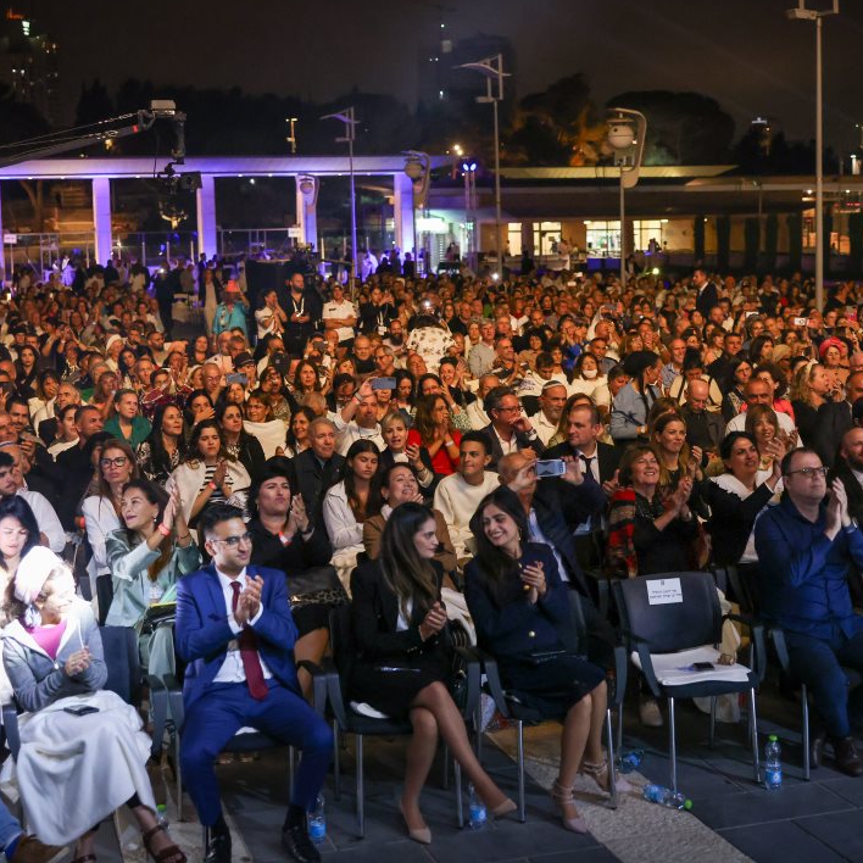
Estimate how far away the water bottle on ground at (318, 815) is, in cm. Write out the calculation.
Edges: (321, 792), (321, 844)
Real size ≈ 22.3 cm
Apparent size = 844 - 792 = 52 px
Focal length ≈ 1350 px
Distance = focal length · real size / apparent size = 1350 · 22.3 / 52 = 578.9 cm
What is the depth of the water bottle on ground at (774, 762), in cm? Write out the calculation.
Edges: (771, 734), (773, 789)
Real size ≈ 25.5 cm
Apparent size = √((773 - 771)² + (789 - 734)²) = 55 px
Distance = focal length · real size / apparent size = 1350 · 25.5 / 55 = 625.9 cm
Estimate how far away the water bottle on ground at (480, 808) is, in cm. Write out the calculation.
Edges: (473, 793), (481, 827)
Real size ≈ 15.1 cm
Apparent size = √((481 - 473)² + (827 - 793)²) = 35 px
Distance = focal length · real size / apparent size = 1350 · 15.1 / 35 = 582.4 cm
